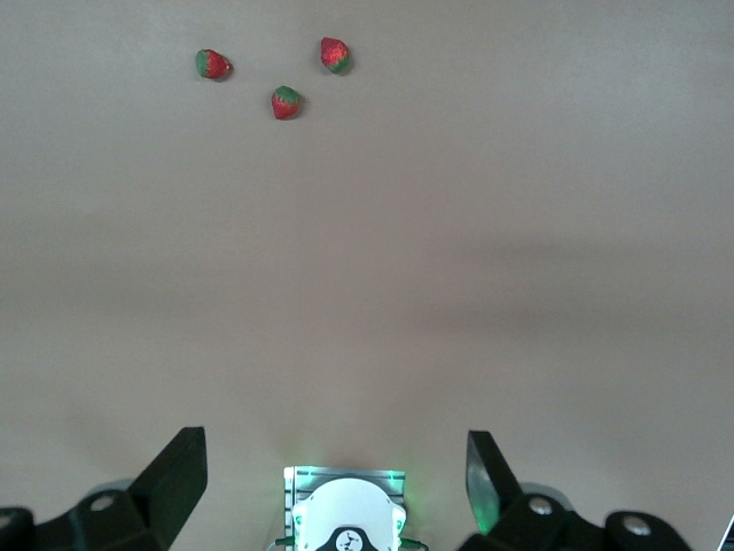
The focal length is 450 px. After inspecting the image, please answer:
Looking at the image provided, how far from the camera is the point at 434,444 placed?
0.707m

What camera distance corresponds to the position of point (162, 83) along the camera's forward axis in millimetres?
524

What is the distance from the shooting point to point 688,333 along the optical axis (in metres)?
0.644

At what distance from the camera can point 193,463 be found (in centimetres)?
14.0

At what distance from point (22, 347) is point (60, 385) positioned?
2.98 inches

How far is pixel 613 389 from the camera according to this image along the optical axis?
675mm

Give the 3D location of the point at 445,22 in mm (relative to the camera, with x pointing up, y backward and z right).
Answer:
(292, -505, 87)

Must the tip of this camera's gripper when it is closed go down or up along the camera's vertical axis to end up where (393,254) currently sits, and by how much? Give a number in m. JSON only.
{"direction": "up", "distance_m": 0.091}

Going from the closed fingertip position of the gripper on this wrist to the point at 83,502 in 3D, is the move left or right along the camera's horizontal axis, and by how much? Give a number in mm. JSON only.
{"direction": "left", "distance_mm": 57}

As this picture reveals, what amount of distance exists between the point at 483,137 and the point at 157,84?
398 millimetres

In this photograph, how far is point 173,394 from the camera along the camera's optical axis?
670 mm

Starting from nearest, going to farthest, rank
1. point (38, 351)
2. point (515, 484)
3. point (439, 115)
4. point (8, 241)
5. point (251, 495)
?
point (515, 484)
point (439, 115)
point (8, 241)
point (38, 351)
point (251, 495)

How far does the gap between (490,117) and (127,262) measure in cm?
50.9

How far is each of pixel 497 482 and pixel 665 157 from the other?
0.596m

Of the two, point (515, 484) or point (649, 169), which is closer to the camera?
point (515, 484)

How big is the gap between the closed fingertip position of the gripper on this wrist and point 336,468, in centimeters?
61.4

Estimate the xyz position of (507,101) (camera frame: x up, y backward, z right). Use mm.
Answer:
(213, -534, 166)

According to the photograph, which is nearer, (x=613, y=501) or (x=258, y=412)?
(x=258, y=412)

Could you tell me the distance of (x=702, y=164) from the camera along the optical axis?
562mm

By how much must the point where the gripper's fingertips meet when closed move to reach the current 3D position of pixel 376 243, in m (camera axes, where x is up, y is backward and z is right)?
(0.104, -0.430, 0.020)

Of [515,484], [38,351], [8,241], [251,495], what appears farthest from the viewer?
[251,495]

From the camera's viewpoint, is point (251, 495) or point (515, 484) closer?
point (515, 484)

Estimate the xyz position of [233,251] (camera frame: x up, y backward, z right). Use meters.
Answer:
(0.034, -0.595, -0.183)

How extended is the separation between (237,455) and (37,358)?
1.080 ft

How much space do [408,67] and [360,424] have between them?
0.510m

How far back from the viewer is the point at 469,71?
1.715 ft

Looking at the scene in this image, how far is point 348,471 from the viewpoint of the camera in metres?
0.724
